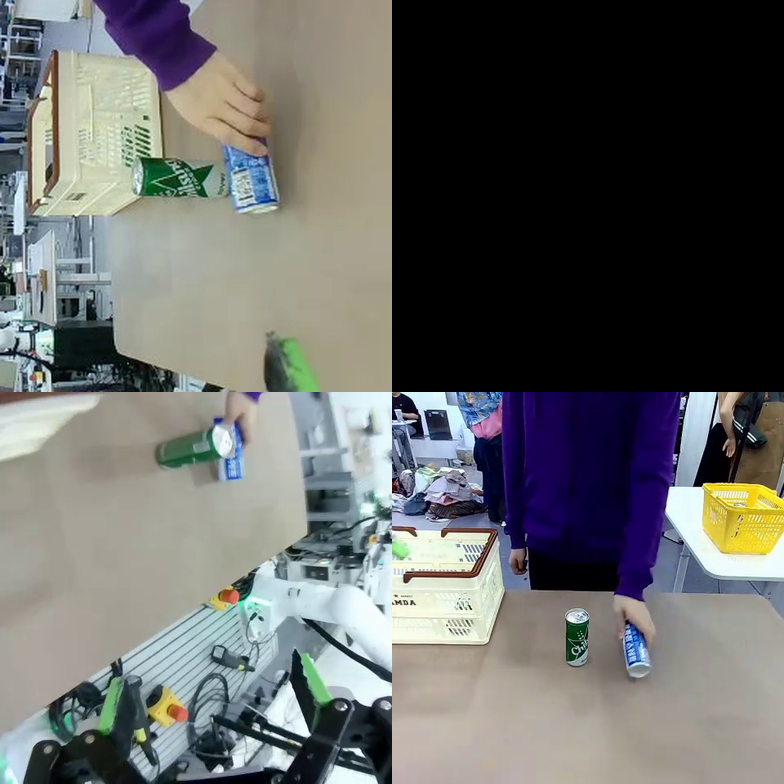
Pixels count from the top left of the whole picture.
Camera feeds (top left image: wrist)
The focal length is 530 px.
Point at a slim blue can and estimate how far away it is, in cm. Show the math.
Location: (254, 180)
Edges: (247, 154), (254, 212)
Size in pixels = √((254 - 247)² + (212 - 154)²) = 58 px
True size ≈ 6.8 cm
Depth = focal length · true size / size in pixels = 530 · 6.8 / 58 = 62.1 cm
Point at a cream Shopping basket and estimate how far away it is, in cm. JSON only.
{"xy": [91, 134], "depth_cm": 90.7}
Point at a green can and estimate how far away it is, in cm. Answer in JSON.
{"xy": [173, 178], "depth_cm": 69.7}
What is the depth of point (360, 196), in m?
0.484
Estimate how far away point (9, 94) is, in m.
5.092
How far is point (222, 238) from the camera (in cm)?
78.0
